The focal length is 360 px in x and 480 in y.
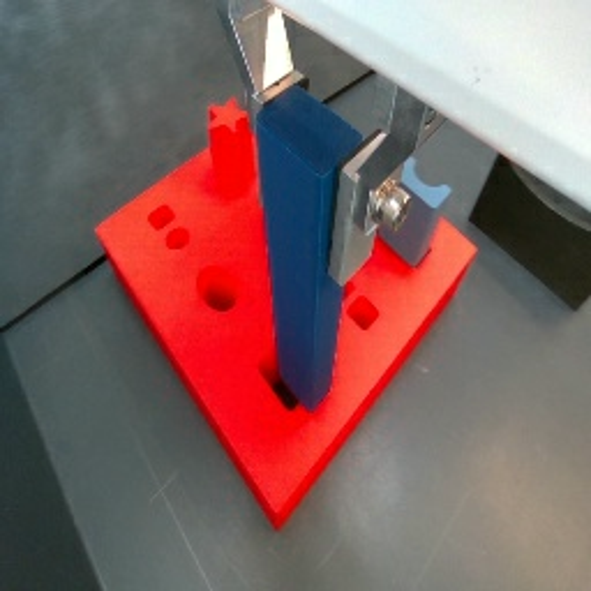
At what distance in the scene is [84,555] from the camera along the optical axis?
24.1 cm

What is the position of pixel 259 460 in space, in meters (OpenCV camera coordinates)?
(-0.018, 0.076, 0.224)

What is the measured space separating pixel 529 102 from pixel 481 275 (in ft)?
1.085

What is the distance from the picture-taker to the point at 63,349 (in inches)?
12.14

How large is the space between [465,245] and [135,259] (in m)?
0.274

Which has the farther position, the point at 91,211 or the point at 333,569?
the point at 91,211

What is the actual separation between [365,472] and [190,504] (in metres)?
0.130

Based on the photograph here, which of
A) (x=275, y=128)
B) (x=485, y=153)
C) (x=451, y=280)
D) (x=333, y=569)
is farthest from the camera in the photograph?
(x=485, y=153)

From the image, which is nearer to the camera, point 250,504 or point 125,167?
point 250,504

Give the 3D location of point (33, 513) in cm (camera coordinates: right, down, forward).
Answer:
(-16.0, 10.2, 22.5)

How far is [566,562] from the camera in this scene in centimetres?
24.9

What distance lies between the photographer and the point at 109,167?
344 millimetres

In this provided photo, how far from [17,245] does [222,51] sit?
0.811ft

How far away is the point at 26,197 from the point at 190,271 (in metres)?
0.161

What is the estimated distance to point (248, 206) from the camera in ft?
1.046

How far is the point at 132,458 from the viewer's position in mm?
271

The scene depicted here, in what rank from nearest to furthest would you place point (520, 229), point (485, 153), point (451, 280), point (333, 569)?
1. point (333, 569)
2. point (451, 280)
3. point (520, 229)
4. point (485, 153)

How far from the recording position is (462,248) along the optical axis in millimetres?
305

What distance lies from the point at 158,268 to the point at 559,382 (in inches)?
13.59

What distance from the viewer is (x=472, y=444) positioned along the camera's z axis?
28.3cm

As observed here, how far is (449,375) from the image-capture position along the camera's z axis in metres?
0.308

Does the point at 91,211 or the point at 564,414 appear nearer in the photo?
the point at 564,414

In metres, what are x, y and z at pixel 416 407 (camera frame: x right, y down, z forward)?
(0.105, 0.067, 0.295)
